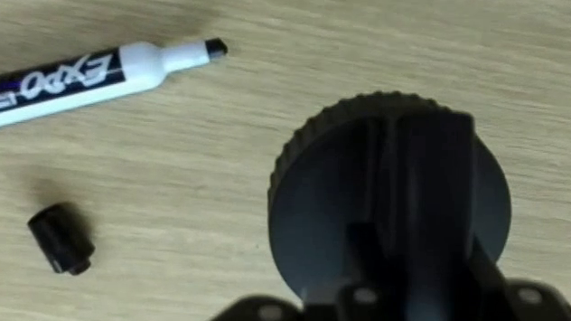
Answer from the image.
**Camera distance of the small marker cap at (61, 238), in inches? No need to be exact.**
11 in

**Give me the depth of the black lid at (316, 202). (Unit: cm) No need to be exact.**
17 cm

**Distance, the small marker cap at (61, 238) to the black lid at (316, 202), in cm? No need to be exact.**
14 cm

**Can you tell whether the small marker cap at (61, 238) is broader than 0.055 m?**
no

